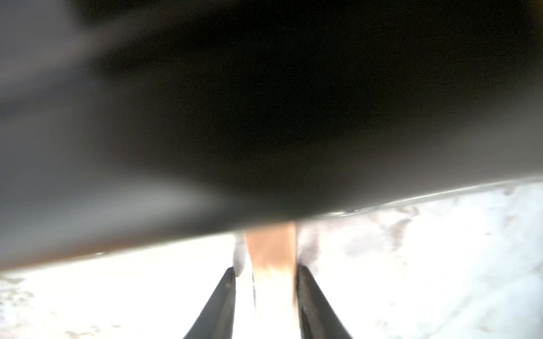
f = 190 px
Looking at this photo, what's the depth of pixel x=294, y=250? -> 9.3 cm
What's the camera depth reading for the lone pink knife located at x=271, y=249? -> 9.4 cm
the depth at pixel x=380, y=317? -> 10.4 cm
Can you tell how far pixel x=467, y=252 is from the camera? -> 8.8 cm
